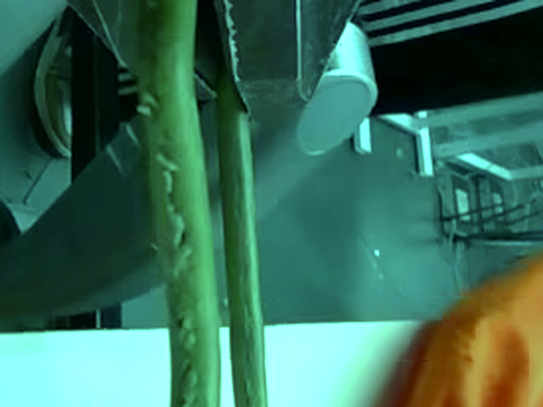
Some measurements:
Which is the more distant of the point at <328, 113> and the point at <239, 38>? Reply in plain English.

Given the point at <328, 113> and the point at <239, 38>, the farther one from the lens is the point at <328, 113>.

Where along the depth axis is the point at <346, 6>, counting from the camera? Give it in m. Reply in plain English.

The point at <346, 6> is at a depth of 0.07m.

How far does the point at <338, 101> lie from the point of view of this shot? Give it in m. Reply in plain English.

Seen from the camera, the point at <338, 101> lies at a depth of 0.47m.

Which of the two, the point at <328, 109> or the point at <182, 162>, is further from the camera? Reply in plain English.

Of the point at <328, 109> and the point at <182, 162>, the camera is farther from the point at <328, 109>.

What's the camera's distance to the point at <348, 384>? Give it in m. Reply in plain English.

The point at <348, 384> has a depth from the camera of 0.25m.

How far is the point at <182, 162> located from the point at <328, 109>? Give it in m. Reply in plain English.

The point at <182, 162> and the point at <328, 109> sit about 0.41m from each other.

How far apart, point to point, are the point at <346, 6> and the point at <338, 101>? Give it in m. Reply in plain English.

The distance of the point at <346, 6> from the point at <338, 101> is about 0.40m.

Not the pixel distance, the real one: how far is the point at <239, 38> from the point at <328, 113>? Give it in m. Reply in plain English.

The distance from the point at <239, 38> to the point at <328, 113> is 0.40m.

